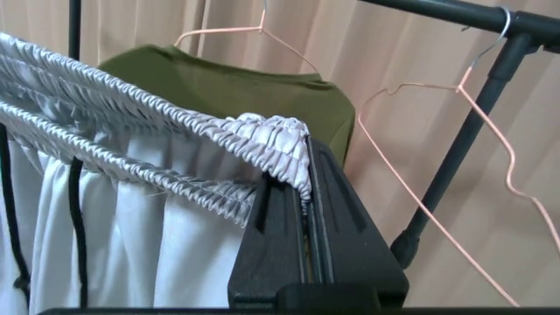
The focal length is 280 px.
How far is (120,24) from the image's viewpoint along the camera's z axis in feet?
2.242

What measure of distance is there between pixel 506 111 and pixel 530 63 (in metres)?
0.082

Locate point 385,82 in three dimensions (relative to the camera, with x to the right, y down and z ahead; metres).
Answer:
(0.206, -0.145, 0.549)

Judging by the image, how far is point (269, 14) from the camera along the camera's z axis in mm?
572

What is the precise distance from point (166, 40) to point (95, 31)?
0.218m

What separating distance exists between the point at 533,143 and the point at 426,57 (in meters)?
0.242

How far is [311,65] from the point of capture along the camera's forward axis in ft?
1.928

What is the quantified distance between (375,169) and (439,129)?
151mm

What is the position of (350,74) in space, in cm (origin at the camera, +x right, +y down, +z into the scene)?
(14.2, -16.6, 56.8)

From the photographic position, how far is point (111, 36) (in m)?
0.713

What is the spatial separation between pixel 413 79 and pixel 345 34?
0.506 ft

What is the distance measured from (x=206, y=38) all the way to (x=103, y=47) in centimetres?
32.0

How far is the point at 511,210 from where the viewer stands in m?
0.542

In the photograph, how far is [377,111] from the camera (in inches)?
22.69

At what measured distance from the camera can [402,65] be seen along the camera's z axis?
52.7 centimetres

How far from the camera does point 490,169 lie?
534 mm

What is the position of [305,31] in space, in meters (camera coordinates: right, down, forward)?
(0.053, -0.255, 0.570)

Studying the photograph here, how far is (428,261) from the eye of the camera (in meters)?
0.630
